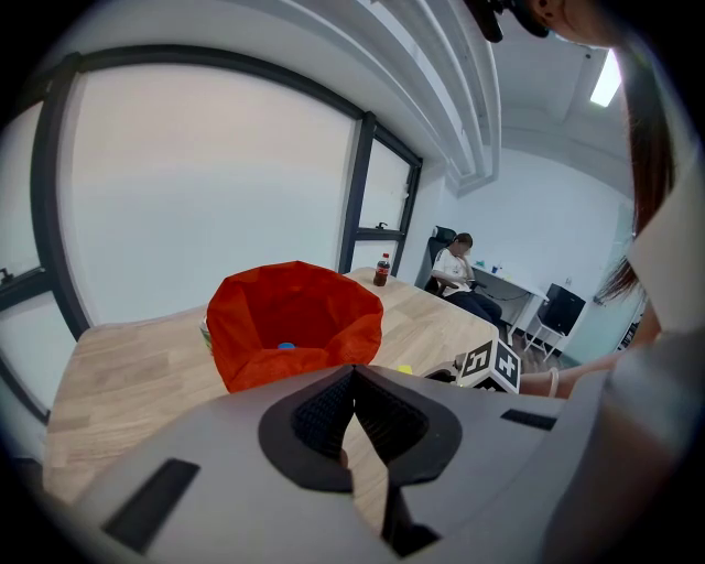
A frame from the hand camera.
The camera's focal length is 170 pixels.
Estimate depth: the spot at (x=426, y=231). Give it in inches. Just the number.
66.4
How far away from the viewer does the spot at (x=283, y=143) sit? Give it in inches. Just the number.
26.8
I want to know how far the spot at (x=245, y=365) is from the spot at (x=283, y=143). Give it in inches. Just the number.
40.2
